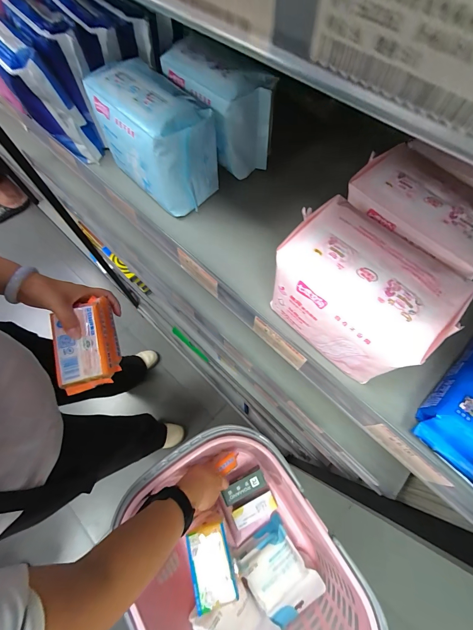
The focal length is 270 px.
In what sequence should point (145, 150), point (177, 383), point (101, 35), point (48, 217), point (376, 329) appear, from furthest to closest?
point (48, 217)
point (177, 383)
point (101, 35)
point (145, 150)
point (376, 329)

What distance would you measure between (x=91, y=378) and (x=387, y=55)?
420 mm

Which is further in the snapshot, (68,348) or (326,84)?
(68,348)

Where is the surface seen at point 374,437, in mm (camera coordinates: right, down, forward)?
(110, 98, 216)

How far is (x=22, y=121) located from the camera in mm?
371

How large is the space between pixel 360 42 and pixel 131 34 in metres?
0.325

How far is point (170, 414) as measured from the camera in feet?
3.796

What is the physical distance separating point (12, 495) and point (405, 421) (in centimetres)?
45.8

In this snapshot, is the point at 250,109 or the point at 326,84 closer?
the point at 326,84

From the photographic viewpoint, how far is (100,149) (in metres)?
0.327

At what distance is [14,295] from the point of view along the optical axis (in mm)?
385

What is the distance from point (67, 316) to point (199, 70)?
0.332 meters

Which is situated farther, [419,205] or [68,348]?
[68,348]

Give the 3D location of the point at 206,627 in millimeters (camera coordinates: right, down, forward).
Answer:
(-51, 530, 459)

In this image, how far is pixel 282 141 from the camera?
1.122ft

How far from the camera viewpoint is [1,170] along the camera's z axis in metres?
1.344

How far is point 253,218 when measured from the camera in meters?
0.308

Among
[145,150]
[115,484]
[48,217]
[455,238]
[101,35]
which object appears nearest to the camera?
[455,238]

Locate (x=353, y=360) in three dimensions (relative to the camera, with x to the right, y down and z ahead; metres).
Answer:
(0.078, 0.030, 0.181)

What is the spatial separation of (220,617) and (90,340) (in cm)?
53.8

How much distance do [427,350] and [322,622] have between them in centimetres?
64.3

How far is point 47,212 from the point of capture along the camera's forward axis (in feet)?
4.783

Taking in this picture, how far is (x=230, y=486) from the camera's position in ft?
1.966
